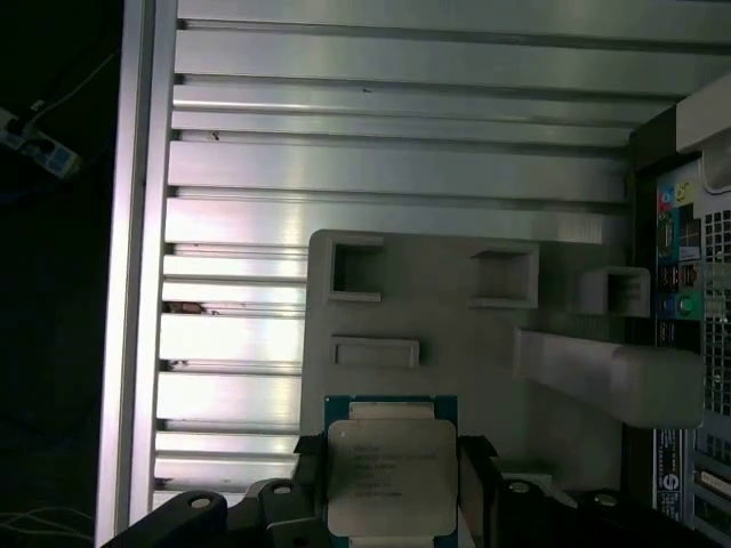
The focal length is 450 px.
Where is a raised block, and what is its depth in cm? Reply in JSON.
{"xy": [376, 351], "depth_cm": 29.1}
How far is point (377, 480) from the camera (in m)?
0.142
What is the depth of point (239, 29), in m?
0.316
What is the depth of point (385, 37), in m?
0.320
